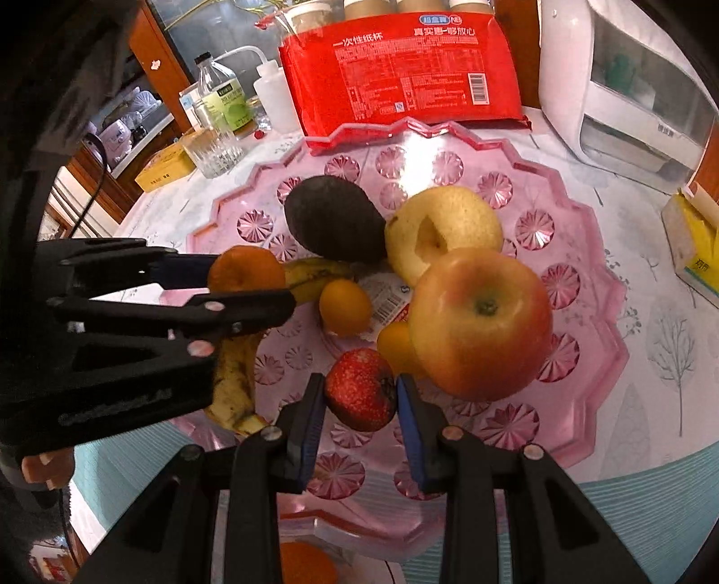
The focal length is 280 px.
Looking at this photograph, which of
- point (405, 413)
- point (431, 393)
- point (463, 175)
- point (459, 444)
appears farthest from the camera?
point (463, 175)

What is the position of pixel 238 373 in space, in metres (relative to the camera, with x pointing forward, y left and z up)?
(0.124, 0.060, -0.032)

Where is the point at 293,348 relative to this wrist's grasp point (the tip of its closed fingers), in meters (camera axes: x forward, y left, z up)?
(0.051, 0.047, 0.010)

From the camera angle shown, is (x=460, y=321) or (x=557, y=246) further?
(x=557, y=246)

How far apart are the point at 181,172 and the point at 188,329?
50.2 cm

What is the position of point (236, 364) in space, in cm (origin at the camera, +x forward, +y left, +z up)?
(12.6, 6.2, -2.8)

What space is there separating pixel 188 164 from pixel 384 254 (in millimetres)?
457

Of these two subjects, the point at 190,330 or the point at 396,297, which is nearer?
the point at 190,330

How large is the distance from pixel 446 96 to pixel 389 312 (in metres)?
0.26

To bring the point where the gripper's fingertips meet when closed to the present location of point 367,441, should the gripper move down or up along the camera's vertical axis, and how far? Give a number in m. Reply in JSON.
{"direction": "down", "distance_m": 0.031}

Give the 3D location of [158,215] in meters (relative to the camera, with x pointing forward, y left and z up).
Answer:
(0.357, 0.346, 0.161)

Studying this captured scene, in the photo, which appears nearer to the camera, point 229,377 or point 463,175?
point 229,377

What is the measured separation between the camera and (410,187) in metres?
0.20

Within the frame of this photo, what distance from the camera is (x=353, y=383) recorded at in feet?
0.34

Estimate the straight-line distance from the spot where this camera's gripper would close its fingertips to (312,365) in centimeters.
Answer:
5.8

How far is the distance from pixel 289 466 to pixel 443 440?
0.153 ft

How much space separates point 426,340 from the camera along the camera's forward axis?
11.1cm

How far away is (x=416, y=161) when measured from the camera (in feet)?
0.64

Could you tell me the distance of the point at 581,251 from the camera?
0.12 metres

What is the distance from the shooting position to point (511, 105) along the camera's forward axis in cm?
23.0

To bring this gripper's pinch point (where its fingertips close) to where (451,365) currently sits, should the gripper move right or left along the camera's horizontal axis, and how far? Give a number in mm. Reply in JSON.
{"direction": "right", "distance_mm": 35}

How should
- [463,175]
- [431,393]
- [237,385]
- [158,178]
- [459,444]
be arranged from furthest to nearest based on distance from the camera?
[158,178]
[463,175]
[431,393]
[237,385]
[459,444]

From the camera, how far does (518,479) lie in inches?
2.34

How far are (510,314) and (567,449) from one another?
6.0cm

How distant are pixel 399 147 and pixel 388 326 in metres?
0.15

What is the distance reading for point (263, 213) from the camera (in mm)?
202

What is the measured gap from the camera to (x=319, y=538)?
0.257 feet
